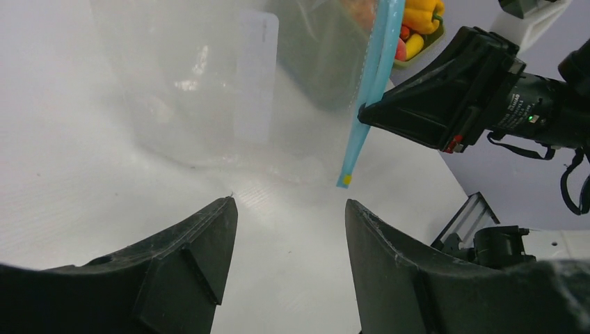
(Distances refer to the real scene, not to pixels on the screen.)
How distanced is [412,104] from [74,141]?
1.153ft

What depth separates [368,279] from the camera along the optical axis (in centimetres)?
9.6

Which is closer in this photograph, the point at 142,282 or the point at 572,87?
the point at 142,282

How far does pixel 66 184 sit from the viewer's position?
0.992 ft

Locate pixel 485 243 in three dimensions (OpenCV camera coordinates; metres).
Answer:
(0.301, 0.117, 0.484)

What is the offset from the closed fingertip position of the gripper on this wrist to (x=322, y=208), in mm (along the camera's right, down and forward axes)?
(41, 43, 325)

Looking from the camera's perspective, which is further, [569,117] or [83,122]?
[83,122]

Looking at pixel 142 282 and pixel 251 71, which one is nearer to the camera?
pixel 142 282

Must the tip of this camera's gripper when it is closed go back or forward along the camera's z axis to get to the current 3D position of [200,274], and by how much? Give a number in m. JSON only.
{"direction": "back", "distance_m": 0.049}

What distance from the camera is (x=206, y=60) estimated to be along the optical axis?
1.563ft

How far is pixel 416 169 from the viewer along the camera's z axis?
67.4 centimetres

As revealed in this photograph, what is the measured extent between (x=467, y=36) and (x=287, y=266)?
1.058ft

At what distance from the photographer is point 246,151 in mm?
441

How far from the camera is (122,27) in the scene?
0.42 metres

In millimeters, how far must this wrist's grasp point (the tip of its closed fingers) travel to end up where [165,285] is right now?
80

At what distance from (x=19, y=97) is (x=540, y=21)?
1.599 feet

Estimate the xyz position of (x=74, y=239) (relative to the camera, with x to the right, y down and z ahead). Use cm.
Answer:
(-21.6, 6.6, 28.7)

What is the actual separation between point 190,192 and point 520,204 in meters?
0.77

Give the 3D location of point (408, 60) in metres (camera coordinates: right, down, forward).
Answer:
(0.227, -0.229, 0.622)

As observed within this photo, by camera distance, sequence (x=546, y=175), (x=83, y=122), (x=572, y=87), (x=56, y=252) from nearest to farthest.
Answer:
1. (x=572, y=87)
2. (x=56, y=252)
3. (x=83, y=122)
4. (x=546, y=175)

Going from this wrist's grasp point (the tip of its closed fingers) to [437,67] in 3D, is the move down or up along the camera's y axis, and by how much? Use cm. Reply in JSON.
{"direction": "up", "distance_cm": 11.1}

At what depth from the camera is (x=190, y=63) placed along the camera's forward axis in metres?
0.46

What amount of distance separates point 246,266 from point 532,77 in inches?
13.81

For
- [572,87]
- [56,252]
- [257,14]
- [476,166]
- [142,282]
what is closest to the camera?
[142,282]

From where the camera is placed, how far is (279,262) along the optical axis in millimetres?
394

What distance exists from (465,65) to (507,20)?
48mm

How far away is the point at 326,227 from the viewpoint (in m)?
0.46
